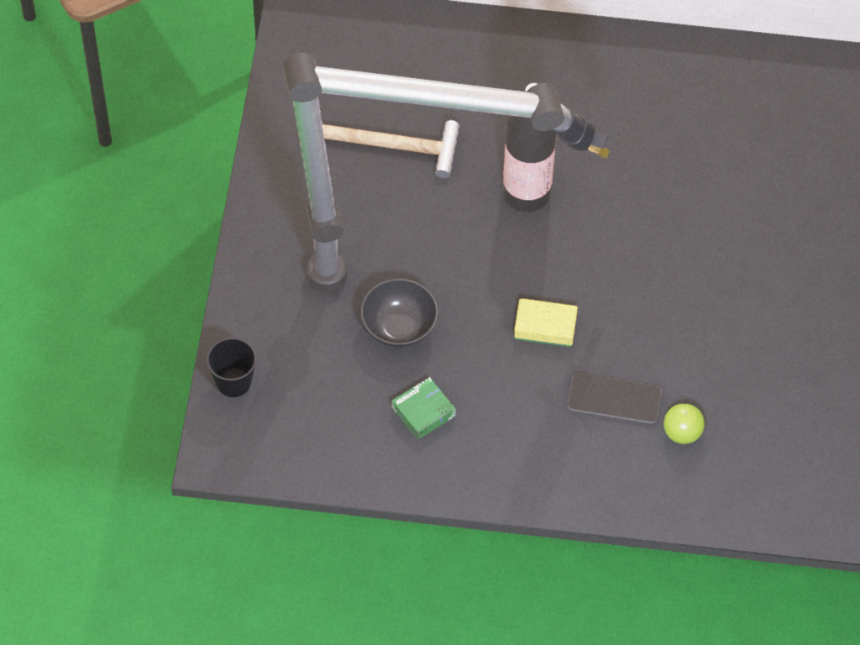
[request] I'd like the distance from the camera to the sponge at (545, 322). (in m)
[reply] approximately 4.68 m
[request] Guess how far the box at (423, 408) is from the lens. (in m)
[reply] approximately 4.59 m
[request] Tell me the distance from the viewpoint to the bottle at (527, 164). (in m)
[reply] approximately 4.71 m
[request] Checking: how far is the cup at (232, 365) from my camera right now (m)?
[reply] approximately 4.65 m
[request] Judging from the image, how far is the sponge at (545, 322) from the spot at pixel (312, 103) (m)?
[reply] approximately 0.66 m
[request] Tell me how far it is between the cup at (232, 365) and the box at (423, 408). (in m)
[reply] approximately 0.34 m
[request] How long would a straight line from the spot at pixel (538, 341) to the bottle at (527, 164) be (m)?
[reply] approximately 0.31 m
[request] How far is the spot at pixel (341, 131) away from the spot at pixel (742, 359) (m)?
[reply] approximately 0.84 m
